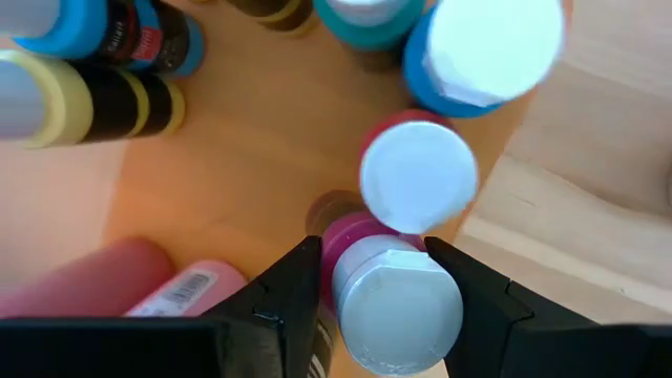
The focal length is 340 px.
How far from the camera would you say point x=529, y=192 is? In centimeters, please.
It's 17.2 cm away.
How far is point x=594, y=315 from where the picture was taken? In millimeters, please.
Around 182 mm.
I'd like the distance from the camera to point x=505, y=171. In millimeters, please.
That's 171 mm.
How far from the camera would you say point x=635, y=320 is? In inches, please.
Somewhere near 7.1 in.
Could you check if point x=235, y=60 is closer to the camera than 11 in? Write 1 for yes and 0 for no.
1
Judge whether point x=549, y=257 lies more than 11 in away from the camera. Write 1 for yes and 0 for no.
0
